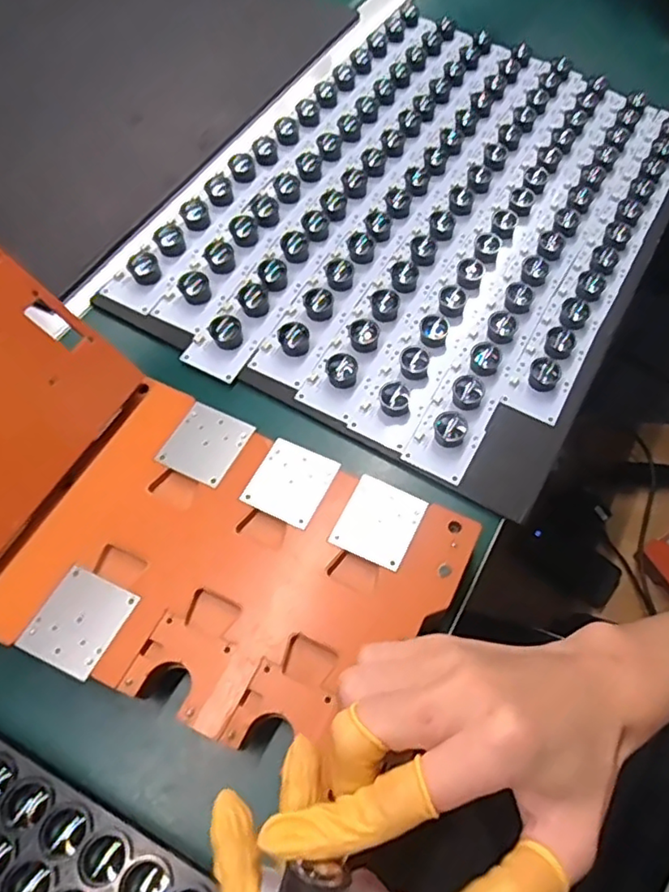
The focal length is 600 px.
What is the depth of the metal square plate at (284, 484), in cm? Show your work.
Opposite edges: (307, 449), (271, 516)
True size ≈ 4.6 cm
Size in pixels = √((307 - 271)² + (516 - 449)²) = 76 px
Depth = focal length × true size / size in pixels = 600 × 4.6 / 76 = 36.3 cm
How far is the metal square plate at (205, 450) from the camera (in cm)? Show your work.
Opposite edges: (225, 414), (183, 475)
True size ≈ 4.7 cm
Size in pixels = √((225 - 183)² + (475 - 414)²) = 74 px
Depth = focal length × true size / size in pixels = 600 × 4.7 / 74 = 38.1 cm
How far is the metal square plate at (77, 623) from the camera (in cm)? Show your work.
Opposite edges: (105, 579), (48, 664)
True size ≈ 5.5 cm
Size in pixels = √((105 - 48)² + (664 - 579)²) = 102 px
Depth = focal length × true size / size in pixels = 600 × 5.5 / 102 = 32.4 cm
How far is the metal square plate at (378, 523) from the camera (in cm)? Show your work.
Opposite edges: (395, 487), (361, 558)
True size ≈ 4.7 cm
Size in pixels = √((395 - 361)² + (558 - 487)²) = 79 px
Depth = focal length × true size / size in pixels = 600 × 4.7 / 79 = 35.7 cm
